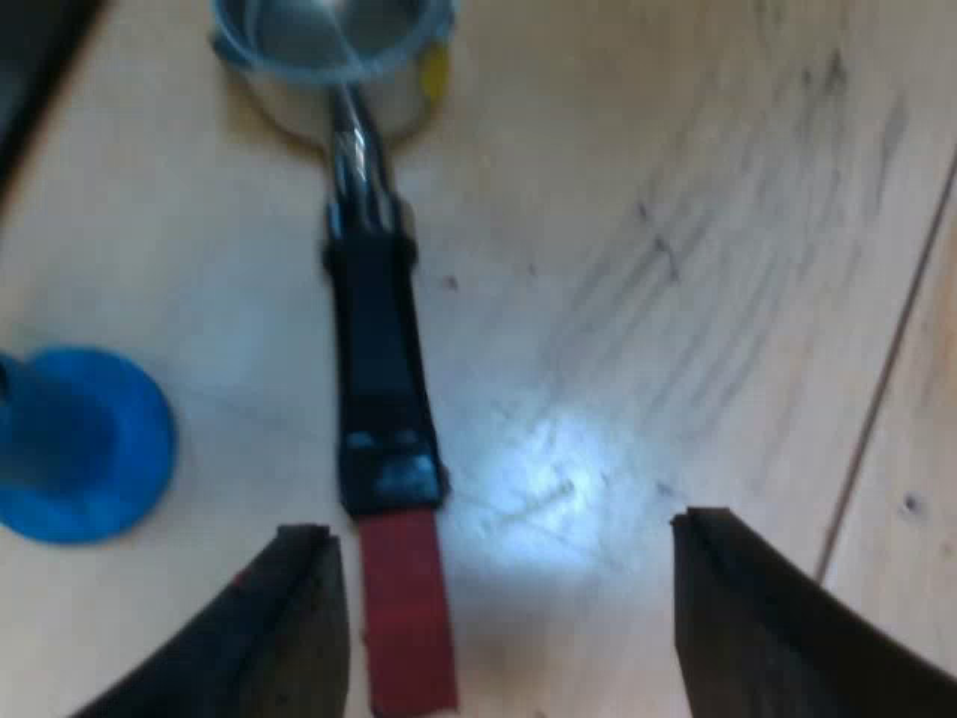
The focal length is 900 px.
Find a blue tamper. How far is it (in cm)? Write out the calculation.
Location: (75, 449)
Endpoints: (88, 347), (88, 543)
Size in the image = 543 - 347 = 196 px
Physical size ~ 5.0 cm
Distance = focal length * physical size / size in the image = 900 * 5.0 / 196 = 23.0 cm
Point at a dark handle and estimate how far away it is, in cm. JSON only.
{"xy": [383, 359], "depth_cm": 23.2}
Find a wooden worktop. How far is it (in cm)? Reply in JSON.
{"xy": [673, 225], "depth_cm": 26.4}
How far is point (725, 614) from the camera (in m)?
0.10
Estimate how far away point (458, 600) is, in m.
0.24
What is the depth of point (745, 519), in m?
0.25
